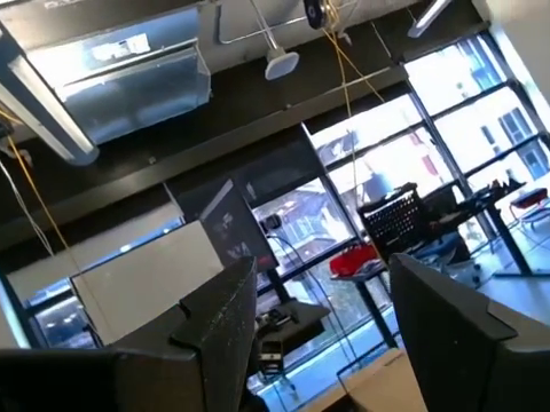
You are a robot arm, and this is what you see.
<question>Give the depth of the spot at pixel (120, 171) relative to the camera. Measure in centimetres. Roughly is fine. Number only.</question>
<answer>378</answer>
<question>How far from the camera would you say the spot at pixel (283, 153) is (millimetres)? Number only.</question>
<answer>4121</answer>
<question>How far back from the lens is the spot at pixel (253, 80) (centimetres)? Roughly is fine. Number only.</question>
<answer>426</answer>
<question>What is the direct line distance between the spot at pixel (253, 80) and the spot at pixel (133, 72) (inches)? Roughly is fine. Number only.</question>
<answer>63</answer>
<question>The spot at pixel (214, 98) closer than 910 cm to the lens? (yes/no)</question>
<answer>Yes</answer>
